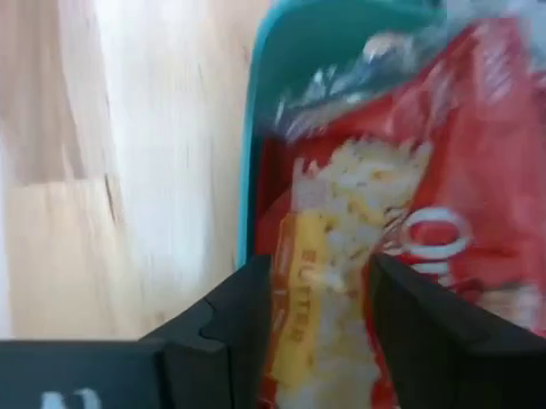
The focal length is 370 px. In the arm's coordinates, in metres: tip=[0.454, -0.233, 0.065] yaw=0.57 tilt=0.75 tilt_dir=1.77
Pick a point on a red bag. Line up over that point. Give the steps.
Red bag: at (465, 205)
Where the gripper would land: (324, 270)
Gap right in the picture ~ 0.034 m
Gap up in the picture ~ 0.016 m
Picture right, in the arm's axes = (cos(yaw), sin(yaw)) = (cos(0.57), sin(0.57)) = (0.842, 0.540)
Picture up, in the arm's axes = (-sin(yaw), cos(yaw)) = (-0.540, 0.842)
Move = gap right * picture right + gap up * picture up = 0.034 * (0.842, 0.540) + 0.016 * (-0.540, 0.842) = (0.020, 0.032) m
Target = tip + move = (0.454, -0.233) + (0.020, 0.032) = (0.474, -0.201) m
Distance to move = sqrt(0.020**2 + 0.032**2) = 0.038 m
Already lined up (within 0.02 m)? 0.038 >= 0.02, so no
